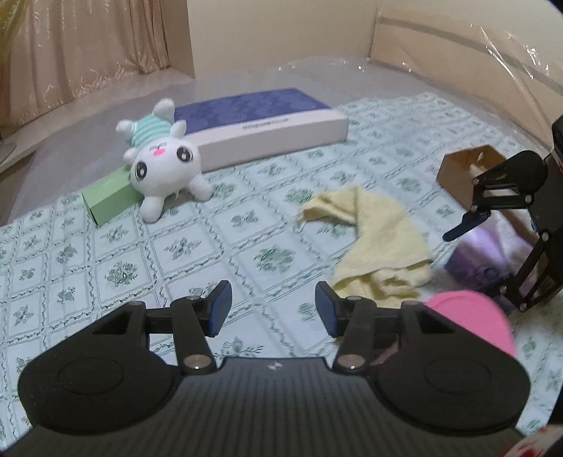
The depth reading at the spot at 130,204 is 41.2 centimeters.
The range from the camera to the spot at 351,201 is 37.5 centimeters.
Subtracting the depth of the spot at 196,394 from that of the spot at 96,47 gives 111.6 centimeters.
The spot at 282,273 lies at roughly 32.5 centimeters from the camera.
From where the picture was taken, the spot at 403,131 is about 60.3 centimeters away.
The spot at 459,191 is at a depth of 40.2 centimeters.
